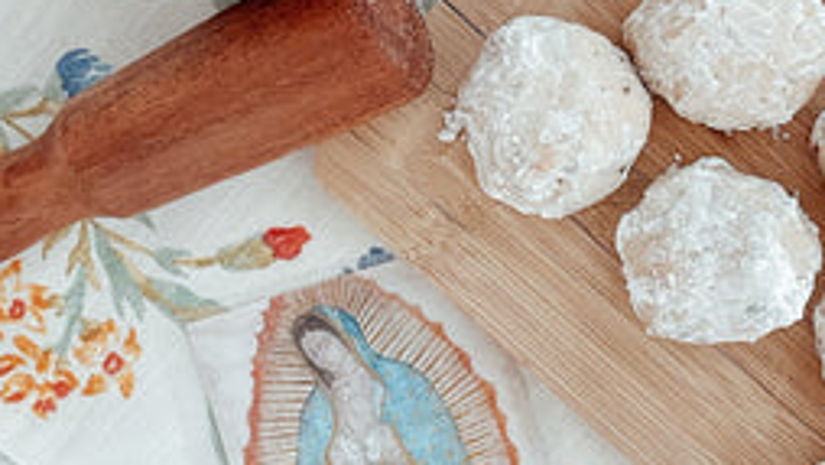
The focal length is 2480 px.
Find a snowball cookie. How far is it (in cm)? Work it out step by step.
Position in the image: (716, 255)
Edges: (618, 242), (816, 268)
Apparent span = √((816 − 618)² + (268 − 242)²) = 200 px
True span ≈ 3.8 cm
Distance from the camera = focal length × true span ÷ apparent span = 2480 × 3.8 ÷ 200 = 47.1 cm
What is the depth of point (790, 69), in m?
0.470
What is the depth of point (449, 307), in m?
0.503
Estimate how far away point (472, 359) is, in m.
0.504
